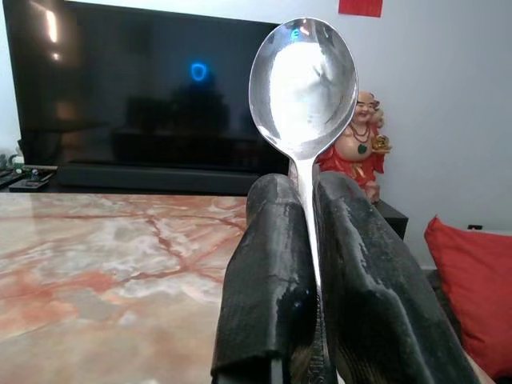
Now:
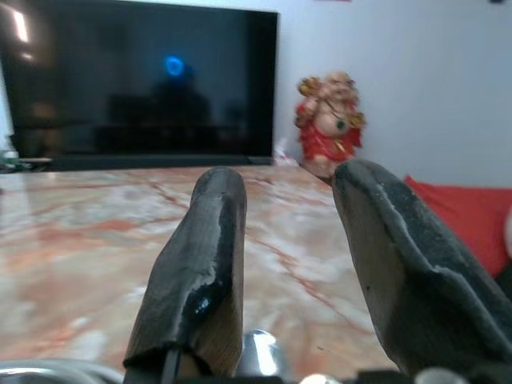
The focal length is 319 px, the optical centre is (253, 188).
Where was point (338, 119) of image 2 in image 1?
[359, 142]
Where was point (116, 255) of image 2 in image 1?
[82, 333]
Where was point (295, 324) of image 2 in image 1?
out of view
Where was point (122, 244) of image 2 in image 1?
[94, 314]
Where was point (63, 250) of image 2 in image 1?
[23, 318]
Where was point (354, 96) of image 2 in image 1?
[377, 118]
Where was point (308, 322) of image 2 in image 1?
out of view
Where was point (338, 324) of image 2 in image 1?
out of view
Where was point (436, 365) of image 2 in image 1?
on the gripper
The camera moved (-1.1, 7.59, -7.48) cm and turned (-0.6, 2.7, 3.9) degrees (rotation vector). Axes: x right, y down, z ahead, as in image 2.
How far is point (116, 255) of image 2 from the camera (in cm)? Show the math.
Same point in image 1: (82, 333)
Lens distortion: small
With the camera's turn undone = (82, 333) rotated by (0.6, -2.7, -3.9) degrees = (74, 345)
Parallax in y = 345 − 255 = 90 px
Pixels from centre = 345 − 188 = 157 px
Depth = (focal length × move down − pixels from centre × move ahead) ÷ parallax = (319 × 7.59 − 157 × (-7.48)) ÷ 90 = (2421.21 − (-1174.36)) ÷ 90 = 3595.57 ÷ 90 = 40.0 cm
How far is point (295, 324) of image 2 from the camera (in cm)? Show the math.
Same point in image 1: out of view, so can't triangulate
Depth ≈ 28.5 cm
